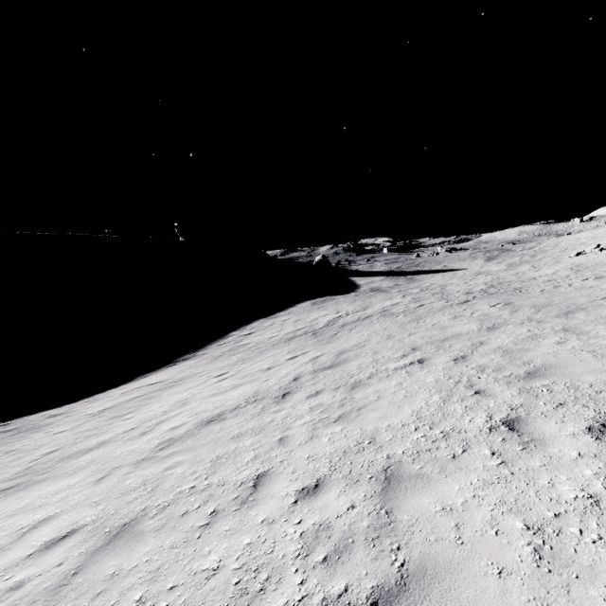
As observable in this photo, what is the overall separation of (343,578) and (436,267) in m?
49.4

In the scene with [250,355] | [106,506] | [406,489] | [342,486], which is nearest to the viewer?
[406,489]

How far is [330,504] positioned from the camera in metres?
4.09

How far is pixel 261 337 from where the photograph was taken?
68.4 feet

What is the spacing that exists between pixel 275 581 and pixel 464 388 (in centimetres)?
517

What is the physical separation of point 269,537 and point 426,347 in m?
7.88

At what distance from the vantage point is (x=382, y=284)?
4241 cm

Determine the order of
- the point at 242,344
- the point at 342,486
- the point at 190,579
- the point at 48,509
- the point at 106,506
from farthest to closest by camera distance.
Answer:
the point at 242,344, the point at 48,509, the point at 106,506, the point at 342,486, the point at 190,579

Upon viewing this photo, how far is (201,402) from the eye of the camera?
10.6 m

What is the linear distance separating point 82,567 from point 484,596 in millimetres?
4843

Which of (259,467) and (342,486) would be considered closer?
(342,486)

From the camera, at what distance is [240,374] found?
523 inches

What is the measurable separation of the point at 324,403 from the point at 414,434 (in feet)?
9.60

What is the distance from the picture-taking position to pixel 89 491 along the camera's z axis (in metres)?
6.24

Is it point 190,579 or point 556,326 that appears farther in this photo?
point 556,326

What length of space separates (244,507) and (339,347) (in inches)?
362

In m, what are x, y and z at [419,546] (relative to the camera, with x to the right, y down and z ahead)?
(1.21, 2.51, 3.12)

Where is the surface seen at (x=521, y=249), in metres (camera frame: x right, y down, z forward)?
(32.37, -7.93, 44.94)

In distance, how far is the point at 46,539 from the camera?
4.91m

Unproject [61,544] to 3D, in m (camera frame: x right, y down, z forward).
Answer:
(-3.73, 3.73, 4.67)

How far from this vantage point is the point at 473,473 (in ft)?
13.0

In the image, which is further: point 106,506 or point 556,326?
point 556,326

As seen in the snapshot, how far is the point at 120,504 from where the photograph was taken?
5.43m
